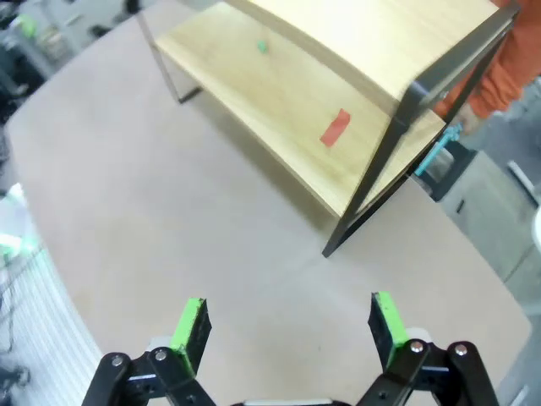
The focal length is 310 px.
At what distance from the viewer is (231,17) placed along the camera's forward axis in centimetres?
41.3

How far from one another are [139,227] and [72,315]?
33.4 cm

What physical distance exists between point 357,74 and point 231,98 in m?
0.241

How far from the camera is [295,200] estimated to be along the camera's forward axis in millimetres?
484

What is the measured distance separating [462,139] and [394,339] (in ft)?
3.797

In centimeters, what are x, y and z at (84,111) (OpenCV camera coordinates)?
(-41.9, -22.3, 57.6)

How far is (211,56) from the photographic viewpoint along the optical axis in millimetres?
384

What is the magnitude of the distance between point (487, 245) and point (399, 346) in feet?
5.078

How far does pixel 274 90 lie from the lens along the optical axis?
35.8 centimetres

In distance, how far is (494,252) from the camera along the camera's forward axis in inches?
48.08

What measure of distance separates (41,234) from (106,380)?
1.900 feet

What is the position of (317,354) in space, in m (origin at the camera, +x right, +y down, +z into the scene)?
(0.070, 0.211, 0.407)

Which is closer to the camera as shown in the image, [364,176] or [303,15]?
[303,15]

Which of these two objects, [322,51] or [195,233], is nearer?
[322,51]

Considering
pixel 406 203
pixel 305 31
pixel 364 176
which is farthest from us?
pixel 406 203

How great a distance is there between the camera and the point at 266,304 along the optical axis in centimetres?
43.5

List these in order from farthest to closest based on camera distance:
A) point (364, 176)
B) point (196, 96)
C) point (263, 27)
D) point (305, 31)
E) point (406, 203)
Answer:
point (196, 96) > point (406, 203) > point (263, 27) > point (364, 176) > point (305, 31)

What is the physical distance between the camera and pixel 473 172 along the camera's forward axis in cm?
136.8

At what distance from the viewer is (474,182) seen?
1.351m

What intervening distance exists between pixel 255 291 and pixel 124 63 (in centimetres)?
59.5

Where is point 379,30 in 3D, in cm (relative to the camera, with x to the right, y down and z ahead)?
(6.5, -10.6, 15.1)

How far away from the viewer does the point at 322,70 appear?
36.7 centimetres

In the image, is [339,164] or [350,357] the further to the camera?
[350,357]
